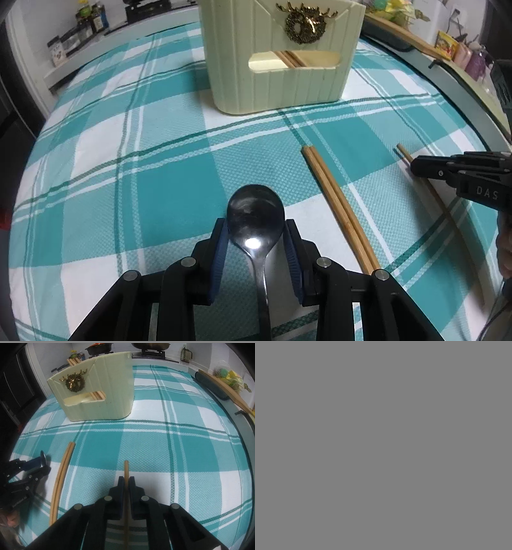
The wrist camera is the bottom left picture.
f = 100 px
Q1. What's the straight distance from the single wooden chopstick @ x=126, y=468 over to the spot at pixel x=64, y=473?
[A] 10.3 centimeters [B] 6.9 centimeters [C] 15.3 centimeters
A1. [A] 10.3 centimeters

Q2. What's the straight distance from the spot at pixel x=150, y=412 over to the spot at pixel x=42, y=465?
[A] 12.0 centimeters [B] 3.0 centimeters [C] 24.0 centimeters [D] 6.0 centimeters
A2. [C] 24.0 centimeters

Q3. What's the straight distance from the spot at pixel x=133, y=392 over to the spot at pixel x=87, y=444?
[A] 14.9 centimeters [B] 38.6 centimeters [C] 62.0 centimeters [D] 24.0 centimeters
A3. [A] 14.9 centimeters

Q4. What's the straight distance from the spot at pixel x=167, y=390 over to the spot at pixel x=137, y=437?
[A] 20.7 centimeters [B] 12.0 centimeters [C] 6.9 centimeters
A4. [A] 20.7 centimeters

